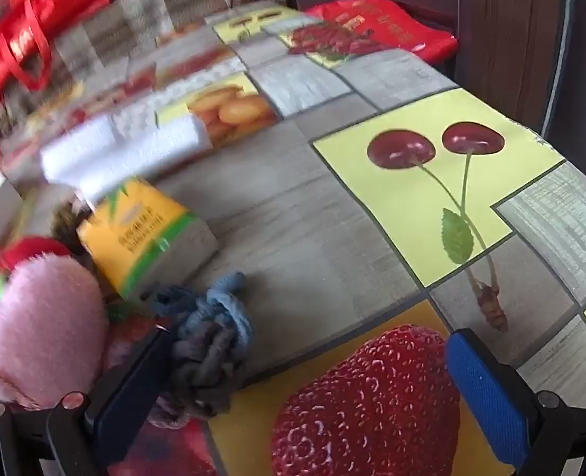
Is the surface at (531, 330) more than 20 centimetres from where the picture was taken? Reply YES or NO. NO
Is the surface at (568, 182) set back farther from the camera than the surface at (434, 378)? Reply YES or NO. YES
Does the surface at (75, 358) fall at a range of less than 7 centimetres from the camera? Reply YES or NO. NO
Along the viewing direction, how far away is the surface at (456, 280)? about 11.3 centimetres
